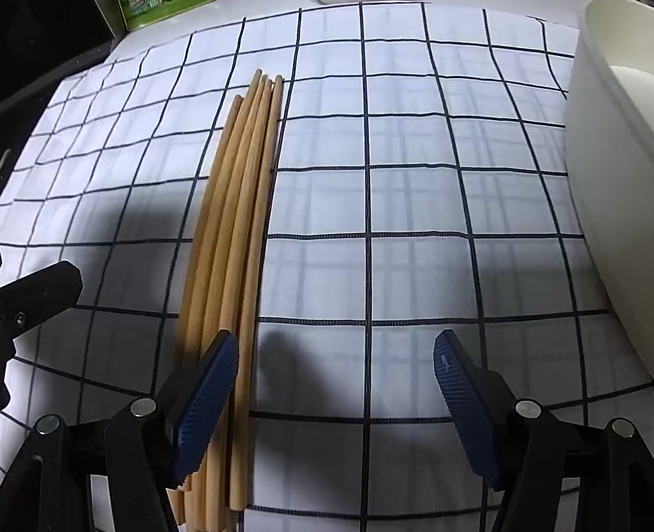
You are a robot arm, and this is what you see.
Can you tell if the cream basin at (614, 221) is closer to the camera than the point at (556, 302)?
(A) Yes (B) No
A
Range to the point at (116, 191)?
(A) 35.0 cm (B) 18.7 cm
B
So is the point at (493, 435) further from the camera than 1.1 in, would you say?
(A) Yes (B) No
A
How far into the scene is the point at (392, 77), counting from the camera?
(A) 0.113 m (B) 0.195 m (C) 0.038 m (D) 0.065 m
B
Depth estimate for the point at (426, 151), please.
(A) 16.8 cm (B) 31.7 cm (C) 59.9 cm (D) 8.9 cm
A
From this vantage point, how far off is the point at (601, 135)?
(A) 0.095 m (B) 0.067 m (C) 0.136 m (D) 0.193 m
A
